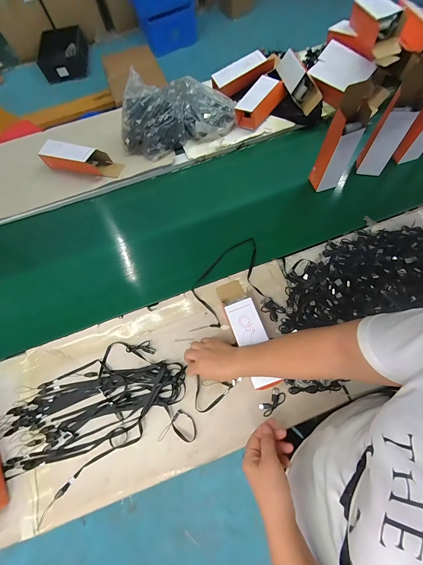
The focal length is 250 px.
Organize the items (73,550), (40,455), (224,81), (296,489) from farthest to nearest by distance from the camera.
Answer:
(73,550) → (224,81) → (40,455) → (296,489)

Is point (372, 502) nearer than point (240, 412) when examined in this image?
Yes

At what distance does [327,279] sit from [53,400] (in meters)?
0.67

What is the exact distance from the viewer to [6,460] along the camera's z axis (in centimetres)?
50.4

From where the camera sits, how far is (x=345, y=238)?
0.63 meters

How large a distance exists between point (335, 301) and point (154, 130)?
674 millimetres

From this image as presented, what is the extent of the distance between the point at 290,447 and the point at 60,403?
47.6 cm

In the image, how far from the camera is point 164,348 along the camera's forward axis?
22.72 inches

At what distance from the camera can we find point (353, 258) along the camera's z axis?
0.60 metres

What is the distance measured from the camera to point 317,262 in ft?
2.02

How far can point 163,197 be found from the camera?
0.70m

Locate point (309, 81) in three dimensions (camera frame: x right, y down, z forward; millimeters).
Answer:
(287, -587, 729)

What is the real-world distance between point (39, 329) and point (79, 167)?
0.67m

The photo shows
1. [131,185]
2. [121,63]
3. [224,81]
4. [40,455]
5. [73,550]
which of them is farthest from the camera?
[121,63]

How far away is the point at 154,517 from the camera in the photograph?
104.7 centimetres

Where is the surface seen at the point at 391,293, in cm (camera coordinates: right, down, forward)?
(37.8, 2.3, 52.4)

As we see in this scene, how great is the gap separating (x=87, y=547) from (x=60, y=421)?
0.93 meters

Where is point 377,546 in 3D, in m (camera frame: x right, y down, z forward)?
(0.122, 0.194, 0.183)

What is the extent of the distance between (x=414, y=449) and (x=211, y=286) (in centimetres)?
45.8

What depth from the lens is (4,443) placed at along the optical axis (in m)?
0.52

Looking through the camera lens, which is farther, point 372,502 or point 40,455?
point 40,455

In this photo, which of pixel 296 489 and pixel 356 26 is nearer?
pixel 296 489

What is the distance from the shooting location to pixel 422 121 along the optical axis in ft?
1.94
